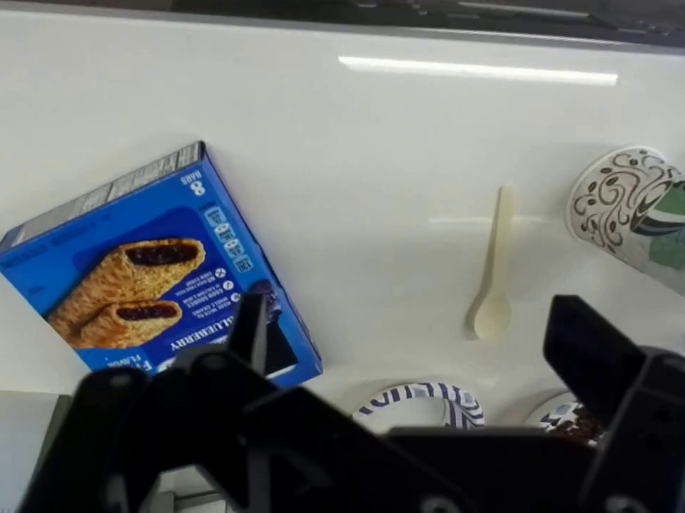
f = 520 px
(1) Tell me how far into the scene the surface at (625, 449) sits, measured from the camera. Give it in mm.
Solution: Looks like 84 millimetres.
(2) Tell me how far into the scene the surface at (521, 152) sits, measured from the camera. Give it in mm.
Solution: Looks like 397 millimetres.
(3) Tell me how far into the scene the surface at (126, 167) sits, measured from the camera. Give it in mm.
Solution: Looks like 335 millimetres.
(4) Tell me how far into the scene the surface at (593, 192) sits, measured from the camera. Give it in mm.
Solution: Looks like 410 millimetres.
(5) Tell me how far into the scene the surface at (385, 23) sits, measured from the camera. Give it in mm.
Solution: Looks like 380 millimetres.
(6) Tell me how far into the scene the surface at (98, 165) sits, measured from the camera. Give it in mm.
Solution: Looks like 330 millimetres.
